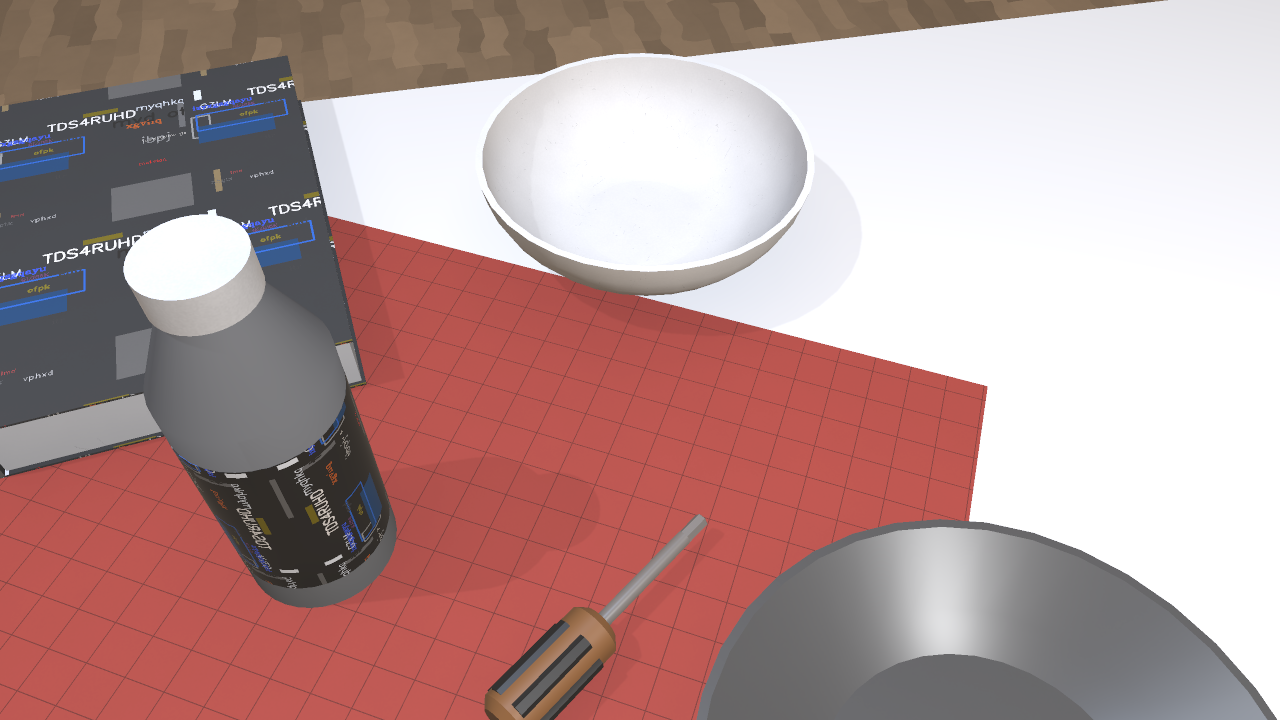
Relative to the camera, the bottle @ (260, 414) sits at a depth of 25.8 centimetres.
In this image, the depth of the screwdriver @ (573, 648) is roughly 30.6 centimetres.
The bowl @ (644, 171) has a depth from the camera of 47.7 centimetres.
